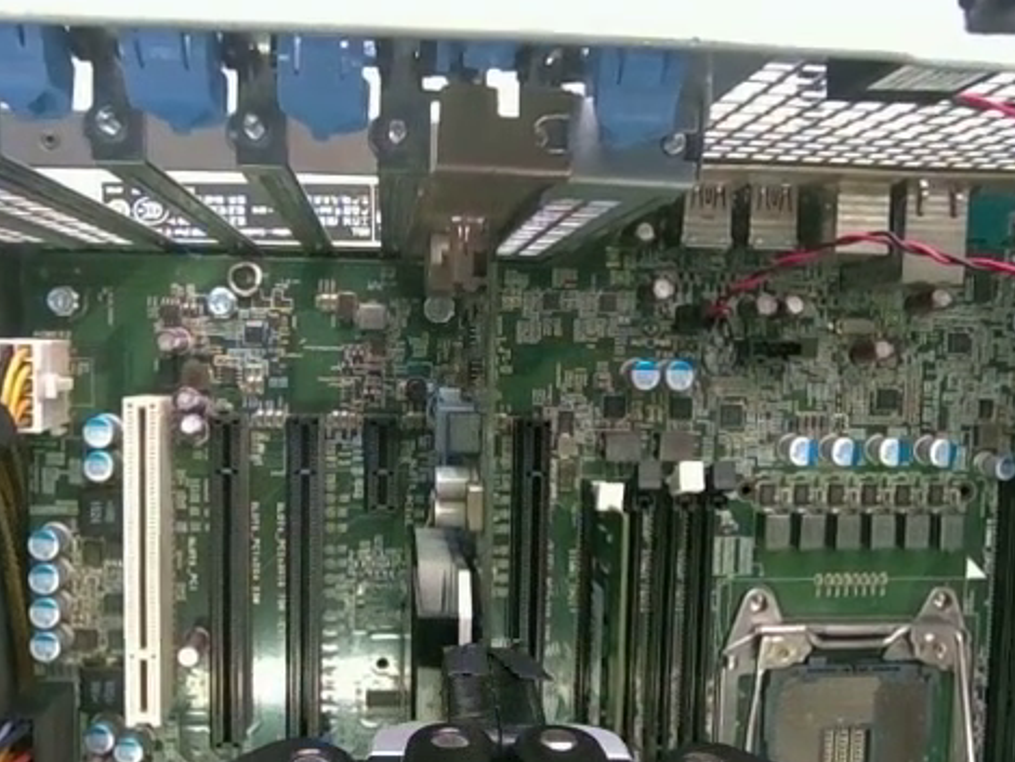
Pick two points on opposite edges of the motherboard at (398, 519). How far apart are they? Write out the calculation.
Actual span ≈ 27.2 cm
Edge pixels: (34, 511), (994, 534)
Span in pixels = sqrt((994 - 34)^2 + (534 - 511)^2) = 960 px
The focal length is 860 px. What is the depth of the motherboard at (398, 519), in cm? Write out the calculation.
Depth = focal length * actual span / span in pixels = 860 * 27.2 / 960 = 24.4 cm
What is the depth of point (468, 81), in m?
0.120
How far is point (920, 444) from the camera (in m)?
0.242
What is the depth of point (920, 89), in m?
0.104
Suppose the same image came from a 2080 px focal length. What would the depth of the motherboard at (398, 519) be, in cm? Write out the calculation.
Depth = focal length * actual span / span in pixels = 2080 * 27.2 / 960 = 58.9 cm
